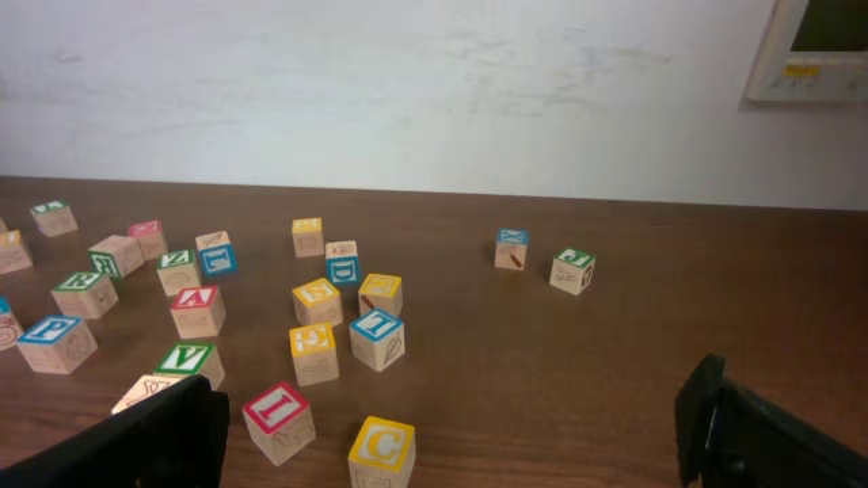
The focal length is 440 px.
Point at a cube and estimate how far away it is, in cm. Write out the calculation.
Location: (278, 418)
Opposite edges: (262, 395), (299, 450)
Size in pixels = sqrt((299 - 262)^2 + (450 - 395)^2) = 66 px
Real size ≈ 4.1 cm
Distance = focal length * real size / size in pixels = 440 * 4.1 / 66 = 27.3 cm
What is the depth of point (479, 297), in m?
0.413
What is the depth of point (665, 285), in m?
0.431
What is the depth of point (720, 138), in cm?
55.7
